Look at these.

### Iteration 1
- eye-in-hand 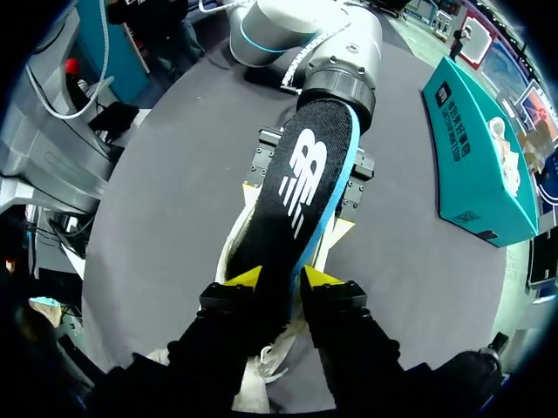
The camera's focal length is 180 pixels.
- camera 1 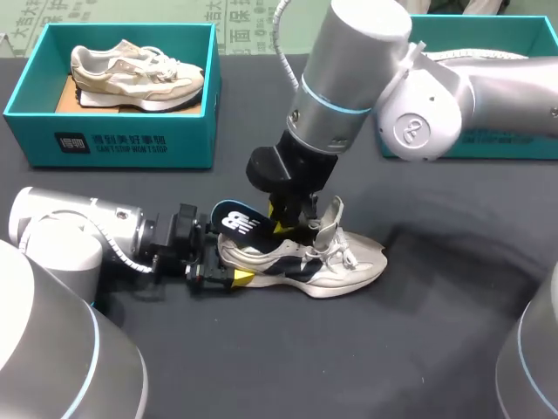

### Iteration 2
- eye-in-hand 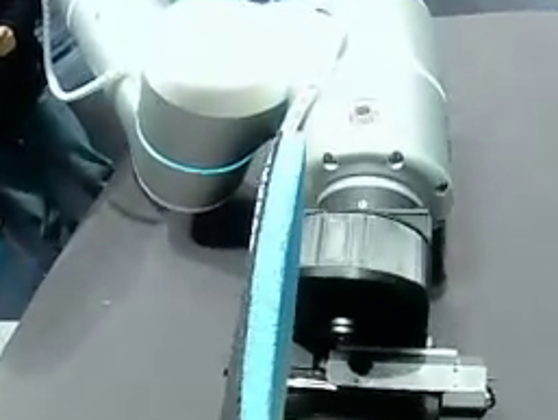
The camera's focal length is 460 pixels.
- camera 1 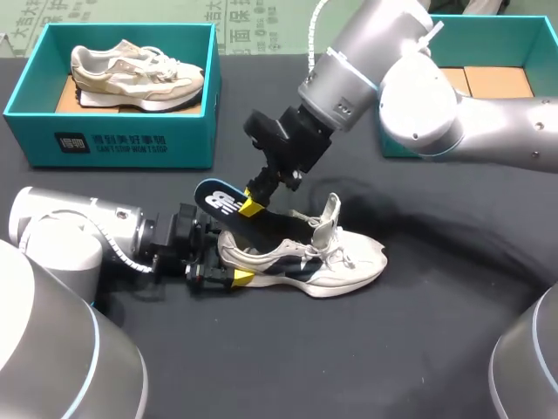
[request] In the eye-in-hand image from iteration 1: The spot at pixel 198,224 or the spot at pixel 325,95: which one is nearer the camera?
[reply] The spot at pixel 325,95 is closest.
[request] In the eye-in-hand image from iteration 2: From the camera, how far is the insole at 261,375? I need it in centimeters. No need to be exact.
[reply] It's roughly 9 cm from the lens.
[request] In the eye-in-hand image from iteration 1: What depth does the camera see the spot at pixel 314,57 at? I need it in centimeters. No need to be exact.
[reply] That's 18 cm.
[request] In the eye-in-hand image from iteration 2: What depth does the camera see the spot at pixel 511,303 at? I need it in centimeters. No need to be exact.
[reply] Roughly 27 cm from the viewpoint.
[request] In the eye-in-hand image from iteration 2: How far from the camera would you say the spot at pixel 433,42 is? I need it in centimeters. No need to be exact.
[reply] About 31 cm from the camera.
